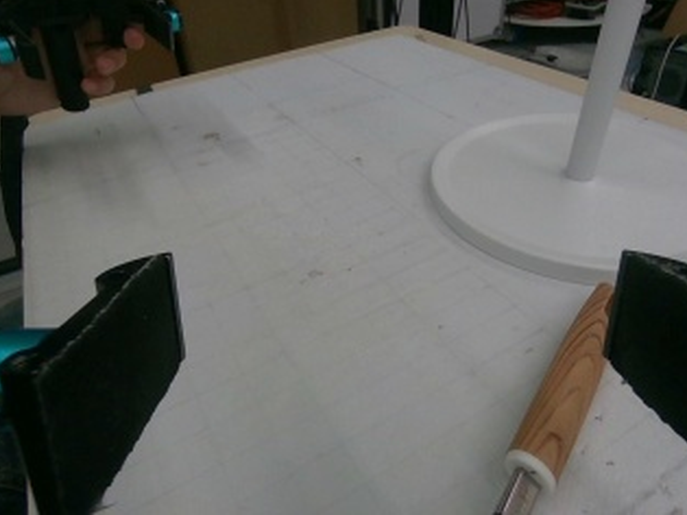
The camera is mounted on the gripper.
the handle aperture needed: 2 cm
